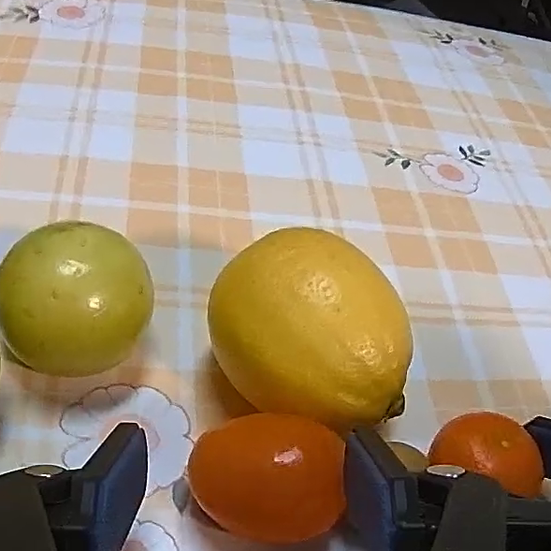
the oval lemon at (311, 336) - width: 58 millimetres
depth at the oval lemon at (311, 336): 181 millimetres
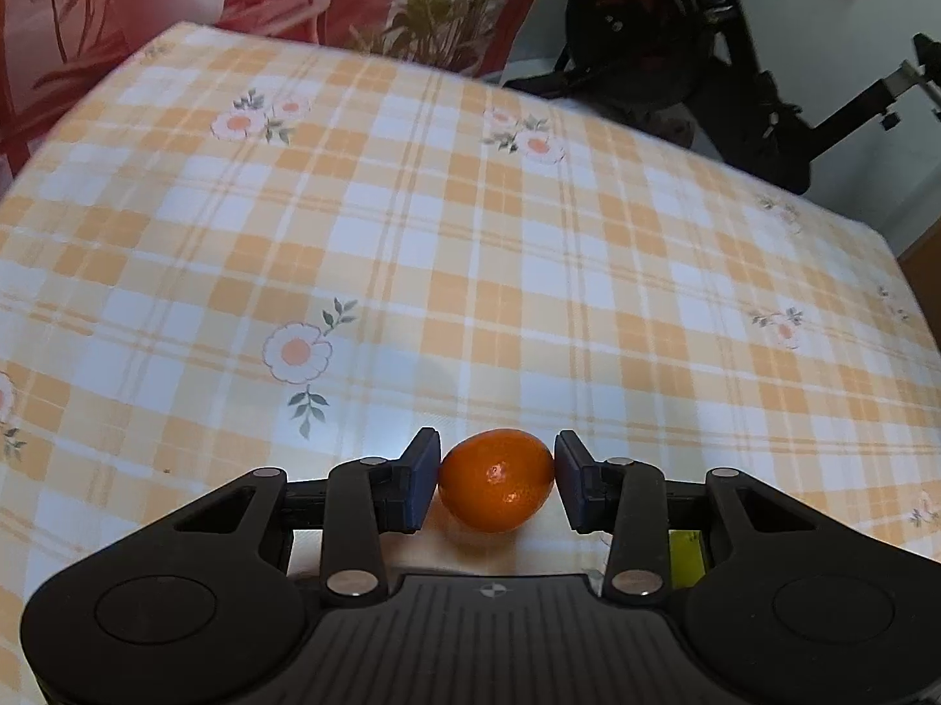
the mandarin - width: 38 millimetres
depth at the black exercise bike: 1034 millimetres
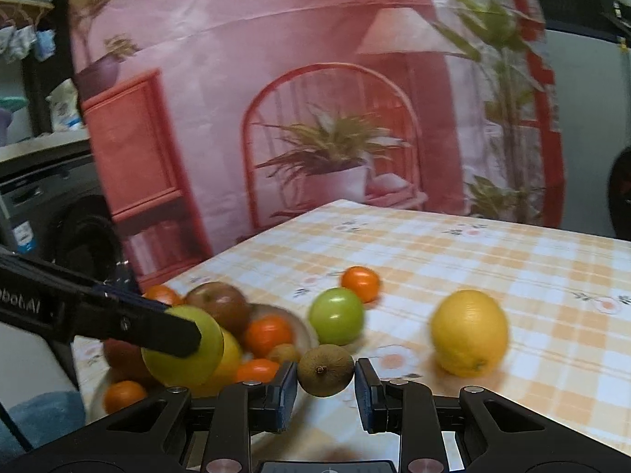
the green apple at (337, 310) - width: 42 millimetres
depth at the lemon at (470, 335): 191 millimetres
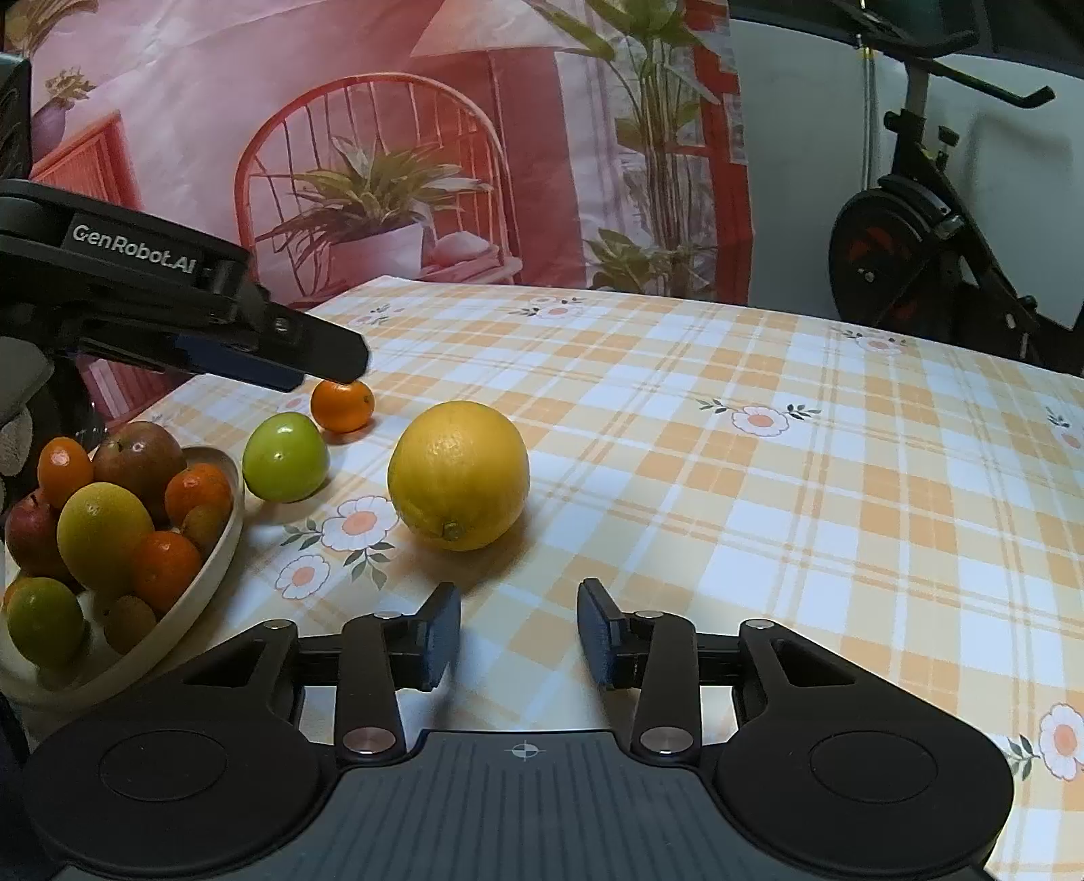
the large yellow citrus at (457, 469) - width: 53 millimetres
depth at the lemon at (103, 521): 177 millimetres
